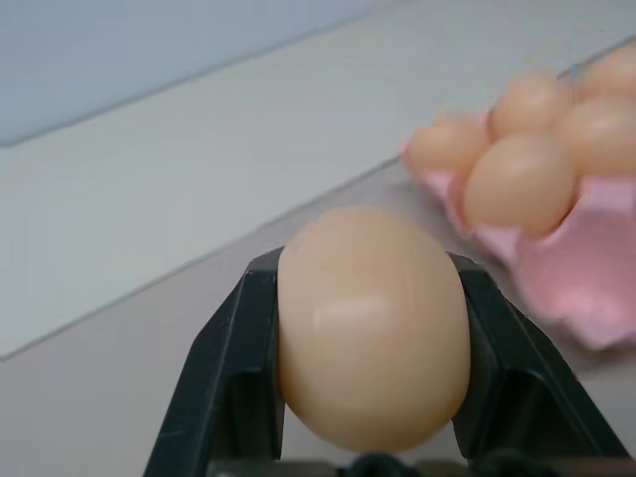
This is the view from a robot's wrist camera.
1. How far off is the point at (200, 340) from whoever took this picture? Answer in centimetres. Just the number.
6.5
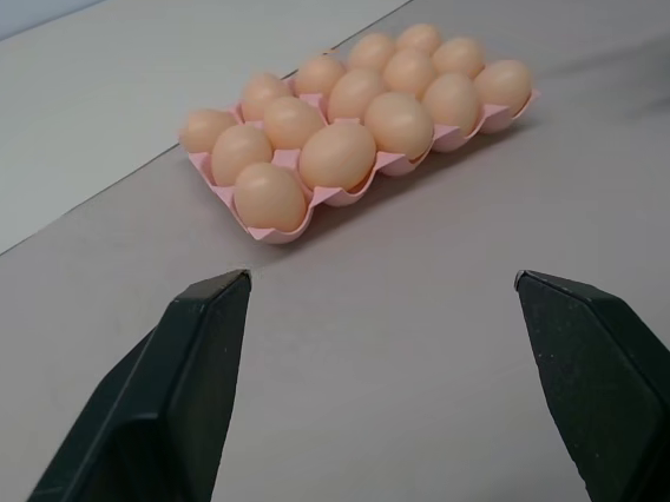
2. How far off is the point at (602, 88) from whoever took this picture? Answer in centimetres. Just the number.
35.2
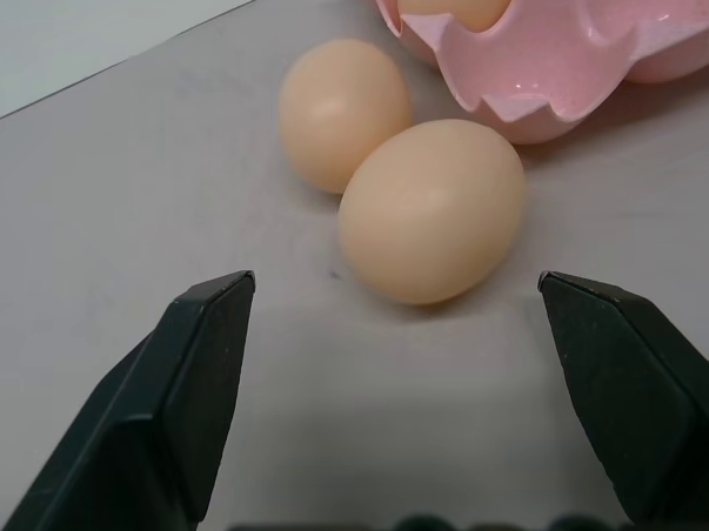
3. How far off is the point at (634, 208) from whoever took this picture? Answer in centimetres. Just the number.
11.8
